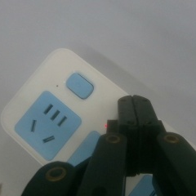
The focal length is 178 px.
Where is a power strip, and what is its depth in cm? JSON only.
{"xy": [45, 82], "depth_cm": 12.0}
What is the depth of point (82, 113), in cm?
11.5
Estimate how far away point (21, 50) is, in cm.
15.8
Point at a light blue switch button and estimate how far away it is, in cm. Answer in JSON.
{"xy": [80, 85], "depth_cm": 11.6}
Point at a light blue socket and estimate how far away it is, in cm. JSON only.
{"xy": [47, 123], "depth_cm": 11.5}
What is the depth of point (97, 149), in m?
0.065
